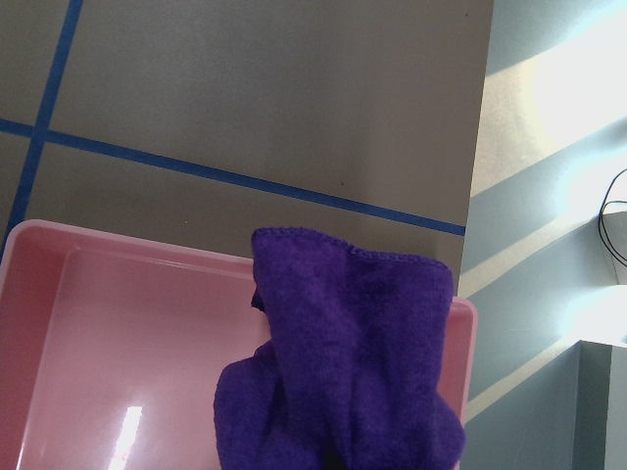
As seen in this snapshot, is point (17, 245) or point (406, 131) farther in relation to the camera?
point (406, 131)

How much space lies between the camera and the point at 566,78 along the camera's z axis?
149.6cm

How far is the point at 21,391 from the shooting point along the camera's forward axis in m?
0.320

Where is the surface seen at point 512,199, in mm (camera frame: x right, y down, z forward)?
(610, -106, 1395)

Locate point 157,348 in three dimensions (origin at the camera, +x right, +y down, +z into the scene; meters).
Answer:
(-0.129, 0.094, 0.371)

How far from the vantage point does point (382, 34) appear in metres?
0.461

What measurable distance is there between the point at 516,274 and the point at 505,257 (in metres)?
0.066

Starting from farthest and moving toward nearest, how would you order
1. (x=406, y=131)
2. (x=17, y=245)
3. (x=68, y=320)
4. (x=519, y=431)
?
(x=519, y=431) → (x=406, y=131) → (x=68, y=320) → (x=17, y=245)

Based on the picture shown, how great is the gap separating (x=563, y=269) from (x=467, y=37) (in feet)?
3.844

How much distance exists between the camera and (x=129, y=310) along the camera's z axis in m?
0.367

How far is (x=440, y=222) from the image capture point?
0.462 metres

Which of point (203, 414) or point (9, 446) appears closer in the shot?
point (9, 446)

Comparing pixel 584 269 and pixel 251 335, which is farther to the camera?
pixel 584 269

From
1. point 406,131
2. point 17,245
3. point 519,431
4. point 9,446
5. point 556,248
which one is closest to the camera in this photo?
point 17,245

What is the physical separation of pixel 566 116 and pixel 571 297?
590 millimetres

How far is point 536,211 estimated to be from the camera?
1.415 m

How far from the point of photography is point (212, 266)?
371 millimetres

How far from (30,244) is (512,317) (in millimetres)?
1347

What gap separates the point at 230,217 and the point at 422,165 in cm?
20.1

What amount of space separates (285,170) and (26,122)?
0.216m

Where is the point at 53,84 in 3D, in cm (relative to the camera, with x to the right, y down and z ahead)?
(-21.6, -12.3, 37.3)

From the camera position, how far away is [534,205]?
4.644 ft

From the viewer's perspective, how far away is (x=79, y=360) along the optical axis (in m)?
0.355
